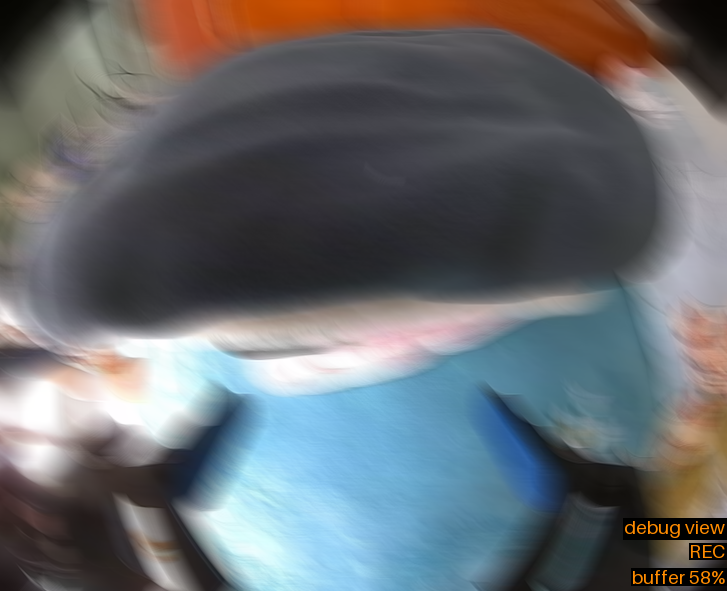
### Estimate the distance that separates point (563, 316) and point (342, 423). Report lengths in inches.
12.5 inches

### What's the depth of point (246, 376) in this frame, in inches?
10.7 inches

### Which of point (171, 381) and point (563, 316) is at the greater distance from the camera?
point (563, 316)

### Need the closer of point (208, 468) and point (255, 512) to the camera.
point (208, 468)

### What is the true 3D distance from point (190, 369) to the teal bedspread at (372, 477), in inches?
9.0 inches

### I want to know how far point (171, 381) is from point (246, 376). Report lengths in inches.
3.9 inches

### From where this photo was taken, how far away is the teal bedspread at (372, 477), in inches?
9.4 inches

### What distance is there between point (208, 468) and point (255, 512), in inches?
8.6 inches

